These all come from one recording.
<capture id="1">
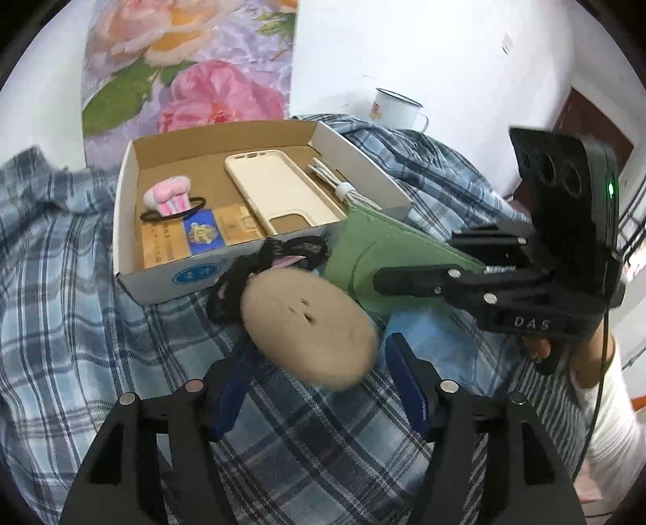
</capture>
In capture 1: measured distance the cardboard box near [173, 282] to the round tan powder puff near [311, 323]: 90 mm
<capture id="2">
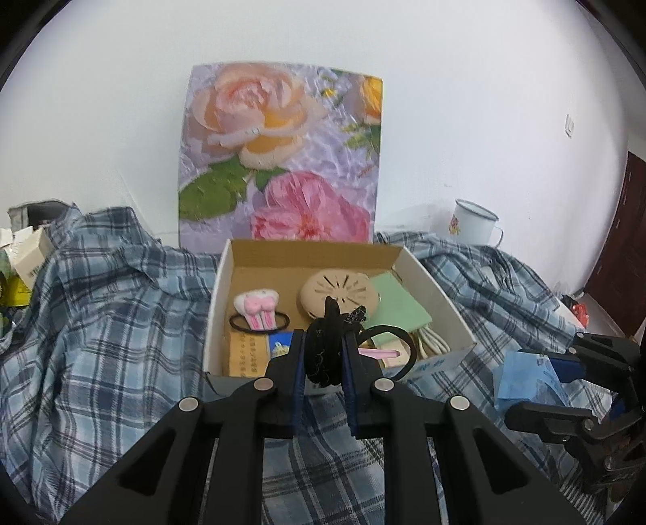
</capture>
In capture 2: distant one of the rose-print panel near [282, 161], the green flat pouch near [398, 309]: The rose-print panel
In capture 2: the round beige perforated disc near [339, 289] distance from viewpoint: 260 mm
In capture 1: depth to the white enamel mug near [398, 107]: 395 mm
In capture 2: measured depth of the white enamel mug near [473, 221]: 431 mm
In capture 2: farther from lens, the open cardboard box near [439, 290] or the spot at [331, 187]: The spot at [331, 187]
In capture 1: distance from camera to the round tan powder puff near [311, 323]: 110 mm
